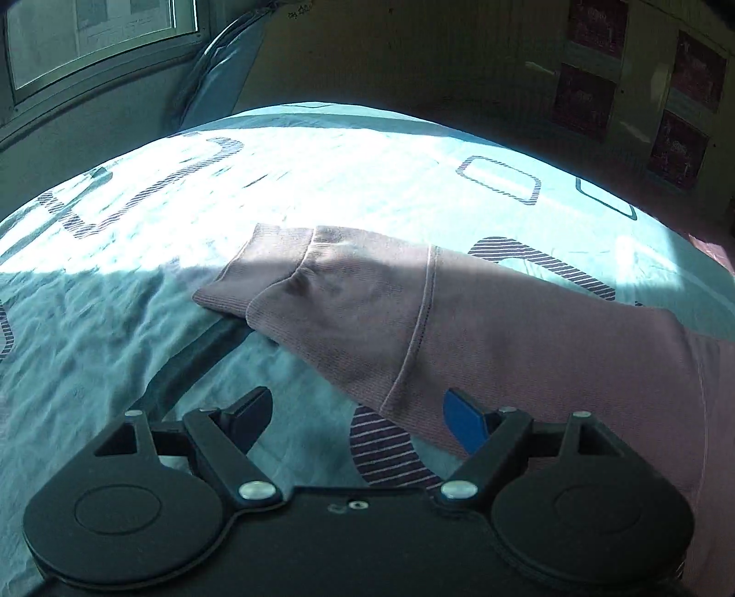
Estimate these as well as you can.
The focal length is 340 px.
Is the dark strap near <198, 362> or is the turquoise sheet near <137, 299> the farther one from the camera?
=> turquoise sheet
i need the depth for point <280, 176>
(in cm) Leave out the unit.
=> 34.5
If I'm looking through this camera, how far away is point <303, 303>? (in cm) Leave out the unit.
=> 21.9
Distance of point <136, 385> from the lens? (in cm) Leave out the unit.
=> 17.0
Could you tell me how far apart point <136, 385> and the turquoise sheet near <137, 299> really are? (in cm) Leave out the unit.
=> 7.7
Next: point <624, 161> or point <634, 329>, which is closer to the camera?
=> point <634, 329>
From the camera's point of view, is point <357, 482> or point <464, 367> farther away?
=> point <464, 367>
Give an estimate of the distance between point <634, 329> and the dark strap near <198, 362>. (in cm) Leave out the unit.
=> 32.9
